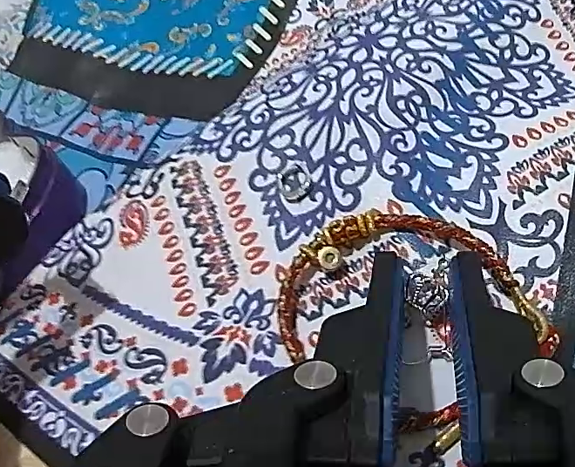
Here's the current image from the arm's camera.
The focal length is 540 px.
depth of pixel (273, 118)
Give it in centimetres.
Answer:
16.9 cm
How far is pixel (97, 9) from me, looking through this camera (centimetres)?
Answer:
31.2 cm
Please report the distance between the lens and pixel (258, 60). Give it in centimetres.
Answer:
25.6 cm
